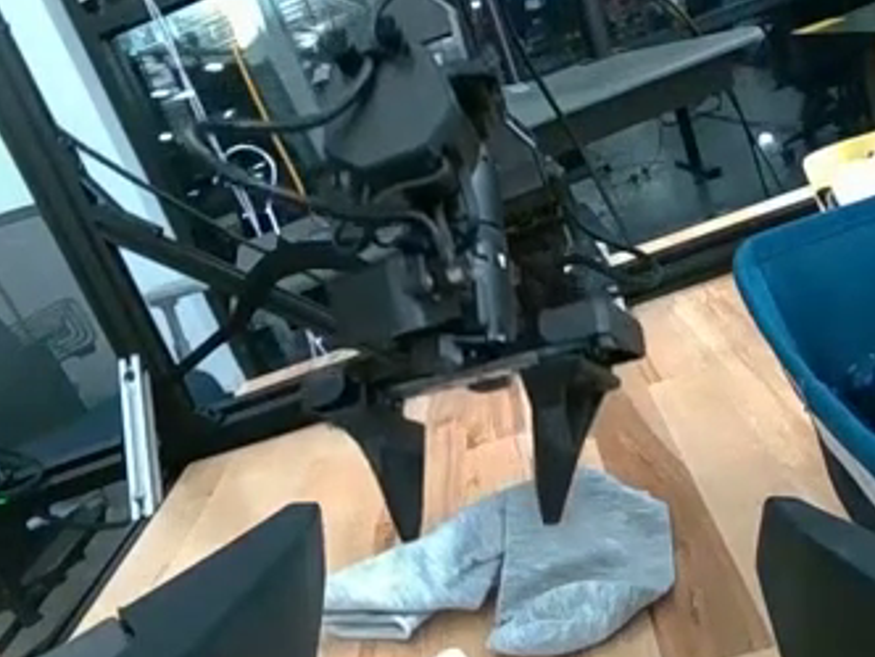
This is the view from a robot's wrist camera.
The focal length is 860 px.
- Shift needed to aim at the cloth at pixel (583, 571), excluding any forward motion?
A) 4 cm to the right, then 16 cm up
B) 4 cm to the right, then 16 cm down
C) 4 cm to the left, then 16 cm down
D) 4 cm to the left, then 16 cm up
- B) 4 cm to the right, then 16 cm down
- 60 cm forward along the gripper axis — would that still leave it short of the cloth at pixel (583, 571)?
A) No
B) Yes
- A) No
